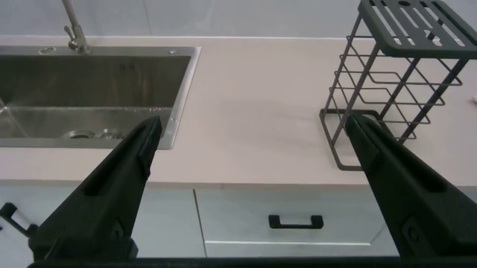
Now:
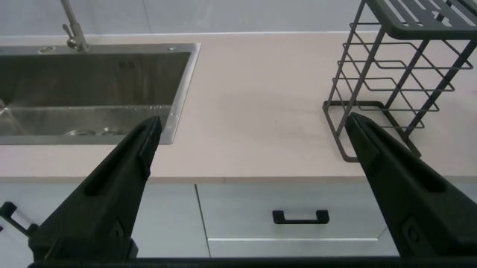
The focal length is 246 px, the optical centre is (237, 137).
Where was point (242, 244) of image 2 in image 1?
[238, 247]
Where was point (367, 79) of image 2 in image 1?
[363, 89]
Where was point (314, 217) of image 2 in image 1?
[309, 222]
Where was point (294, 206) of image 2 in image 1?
[289, 211]
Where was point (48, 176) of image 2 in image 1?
[50, 179]
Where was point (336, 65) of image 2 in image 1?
[333, 75]
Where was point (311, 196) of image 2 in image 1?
[306, 202]
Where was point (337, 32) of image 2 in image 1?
[334, 38]
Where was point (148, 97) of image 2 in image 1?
[148, 100]
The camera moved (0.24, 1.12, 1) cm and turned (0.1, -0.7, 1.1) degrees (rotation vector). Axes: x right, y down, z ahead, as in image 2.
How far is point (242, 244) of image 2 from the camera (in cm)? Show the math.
In image 1: (238, 247)
Lens distortion: small
Without the rotation = (238, 247) rotated by (-0.1, 0.7, -1.1) degrees = (243, 247)
Parallax in y = 247 − 244 = 3 px, too small to triangulate
Estimated depth ≈ 51.3 cm
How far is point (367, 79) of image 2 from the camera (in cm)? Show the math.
In image 1: (363, 89)
Lens distortion: small
Without the rotation = (363, 89) rotated by (-0.1, 0.7, -1.1) degrees = (366, 87)
Parallax in y = 87 − 79 = 8 px, too small to triangulate
Estimated depth ≈ 55.1 cm
